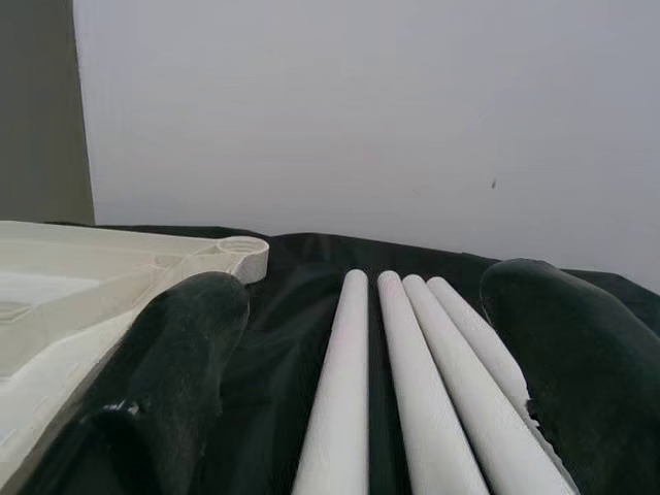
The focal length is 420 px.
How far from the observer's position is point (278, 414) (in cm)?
22.1

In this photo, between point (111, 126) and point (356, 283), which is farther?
point (111, 126)

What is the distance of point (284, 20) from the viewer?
1.605 ft

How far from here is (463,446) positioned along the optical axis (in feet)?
0.600

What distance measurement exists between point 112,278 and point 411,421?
307 millimetres

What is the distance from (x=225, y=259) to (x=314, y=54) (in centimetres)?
27.4

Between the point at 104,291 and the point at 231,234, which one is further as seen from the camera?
the point at 231,234

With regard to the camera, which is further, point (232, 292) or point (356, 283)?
point (356, 283)

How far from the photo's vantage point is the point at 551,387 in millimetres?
75

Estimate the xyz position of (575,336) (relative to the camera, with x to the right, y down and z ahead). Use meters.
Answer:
(0.041, 0.016, 0.069)

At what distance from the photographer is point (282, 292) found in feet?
1.245

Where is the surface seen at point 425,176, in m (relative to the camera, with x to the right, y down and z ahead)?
(0.124, -0.086, 0.547)

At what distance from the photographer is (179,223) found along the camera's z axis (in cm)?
55.6

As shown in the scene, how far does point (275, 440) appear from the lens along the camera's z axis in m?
0.205

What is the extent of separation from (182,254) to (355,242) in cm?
19.7

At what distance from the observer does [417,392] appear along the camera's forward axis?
0.216m

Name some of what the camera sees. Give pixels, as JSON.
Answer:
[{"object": "legs", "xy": [411, 392]}]

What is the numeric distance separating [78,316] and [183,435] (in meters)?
0.321
